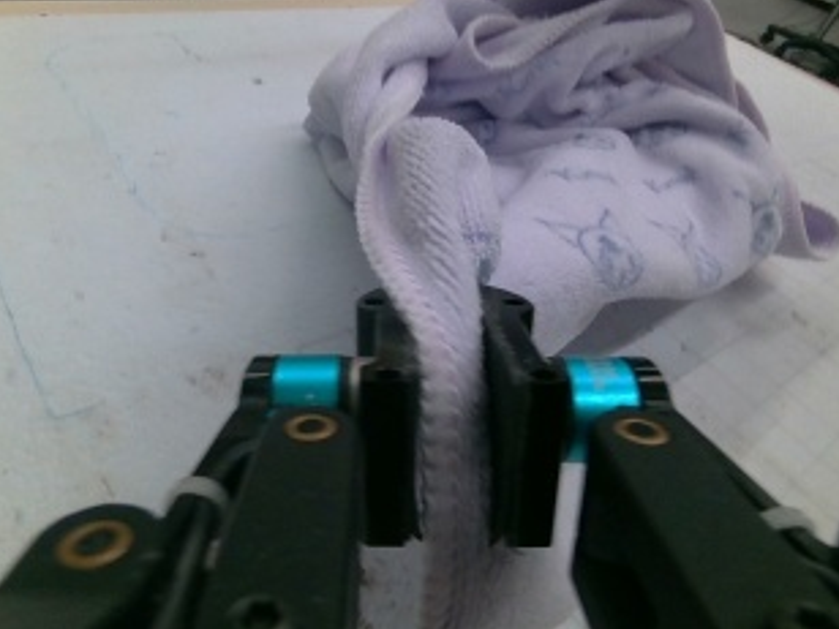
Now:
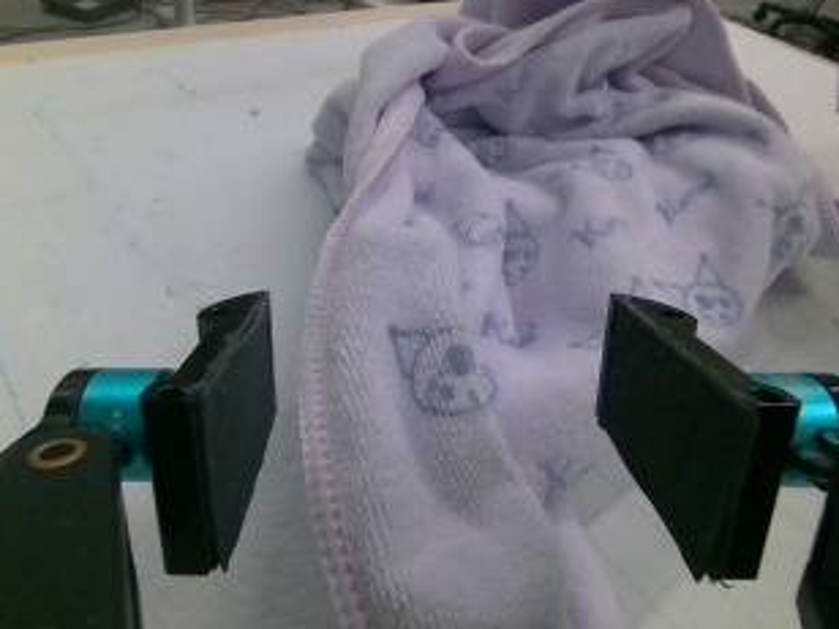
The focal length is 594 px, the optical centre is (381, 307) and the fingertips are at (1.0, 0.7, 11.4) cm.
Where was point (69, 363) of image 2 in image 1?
[65, 293]
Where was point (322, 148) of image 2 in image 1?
[317, 121]
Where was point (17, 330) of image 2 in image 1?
[18, 259]
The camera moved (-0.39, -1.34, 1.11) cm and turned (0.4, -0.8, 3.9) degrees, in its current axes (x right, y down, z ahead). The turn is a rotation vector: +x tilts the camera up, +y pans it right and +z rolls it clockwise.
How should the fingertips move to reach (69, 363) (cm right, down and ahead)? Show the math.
Match in image 1: (65, 293)
Lens distortion: small
Corrected for the turn = (65, 293) rotated by (-0.4, 0.8, -3.9) degrees = (75, 318)
Shift in y = 318 − 363 = -45 px
Pixels from centre = 318 − 307 = 11 px
Depth = (focal length × move down − pixels from centre × move ahead) / shift = (594 × (-1.34) − 11 × 1.11) / (-45) = (-795.96 − 12.21) / (-45) = -808.17 / (-45) = 18.0 cm
Right of the camera = (x − centre x) × depth / focal length = (69 − 381) × 18.0 / 594 = -9.5 cm
Down from the camera = (y − centre y) × depth / focal length = (363 − 307) × 18.0 / 594 = 1.7 cm
From the fingertips = (right, down, depth) − fingertips = (-9.5, 1.7, 18.0) − (1.0, 0.7, 11.4) = (-10.5, 1.0, 6.6) cm
Would closing now pinch that exact spot? no
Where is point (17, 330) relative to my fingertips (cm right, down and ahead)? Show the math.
Match in image 1: (18, 259)
Lens distortion: small
Corrected for the turn = (18, 259) rotated by (-0.4, 0.8, -3.9) degrees = (27, 288)
Shift in y = 288 − 330 = -42 px
Pixels from centre = 288 − 307 = -19 px
Depth = (focal length × move down − pixels from centre × move ahead) / shift = (594 × (-1.34) − (-19) × 1.11) / (-42) = (-795.96 − (-21.09)) / (-42) = -774.87 / (-42) = 18.4 cm
Right of the camera ≈ -11.4 cm
Down from the camera ≈ 0.7 cm
From the fingertips = (right, down, depth) − fingertips = (-11.4, 0.7, 18.4) − (1.0, 0.7, 11.4) = (-12.4, 0.0, 7.0) cm
Would closing now pinch that exact spot? no
